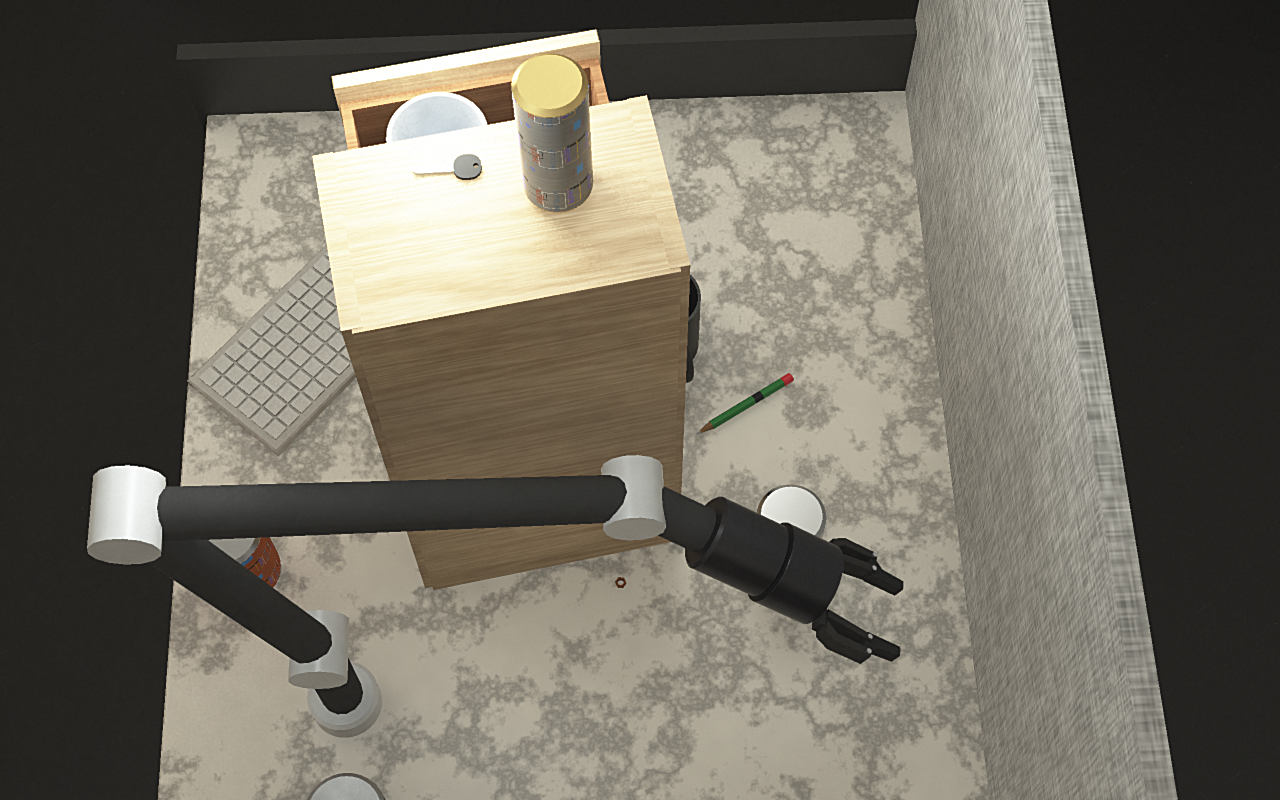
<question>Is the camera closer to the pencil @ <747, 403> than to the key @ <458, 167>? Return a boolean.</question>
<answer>False</answer>
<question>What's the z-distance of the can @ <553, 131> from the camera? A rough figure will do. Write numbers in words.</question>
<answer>One hundred twenty-nine centimetres</answer>
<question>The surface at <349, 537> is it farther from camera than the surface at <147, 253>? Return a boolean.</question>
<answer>False</answer>
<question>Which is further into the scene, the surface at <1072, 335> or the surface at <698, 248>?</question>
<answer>The surface at <698, 248></answer>
